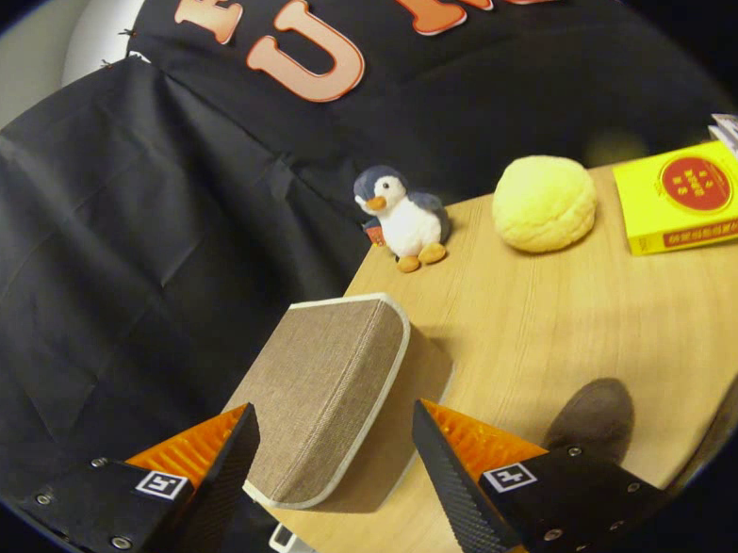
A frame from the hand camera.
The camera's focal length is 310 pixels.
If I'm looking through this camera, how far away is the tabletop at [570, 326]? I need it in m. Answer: 0.33 m
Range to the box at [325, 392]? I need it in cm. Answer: 27 cm
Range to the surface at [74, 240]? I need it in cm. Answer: 59 cm
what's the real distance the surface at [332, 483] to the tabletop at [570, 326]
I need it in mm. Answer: 338 mm
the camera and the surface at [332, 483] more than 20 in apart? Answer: No
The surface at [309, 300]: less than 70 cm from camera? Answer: No
